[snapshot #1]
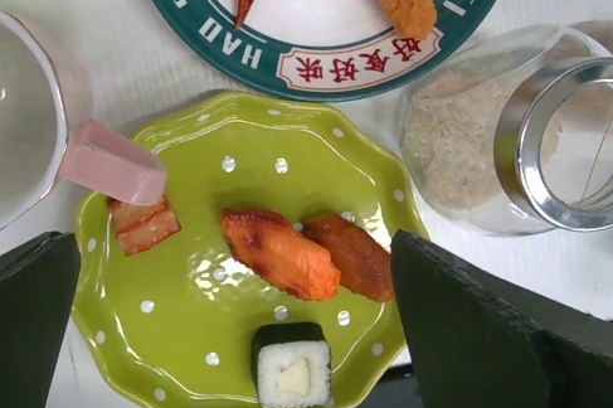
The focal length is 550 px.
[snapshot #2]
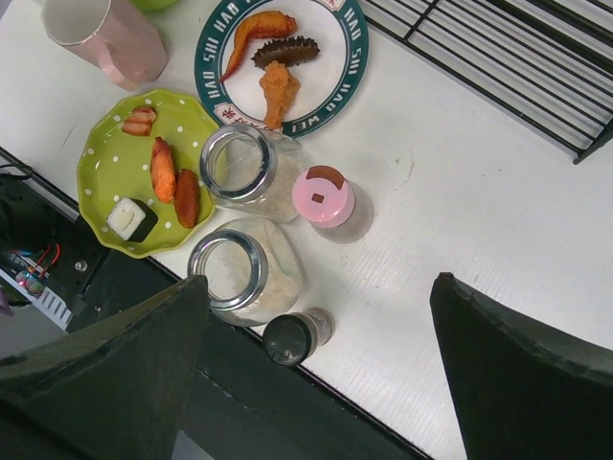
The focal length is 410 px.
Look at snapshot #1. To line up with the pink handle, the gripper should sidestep left.
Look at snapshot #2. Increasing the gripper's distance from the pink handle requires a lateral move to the right.
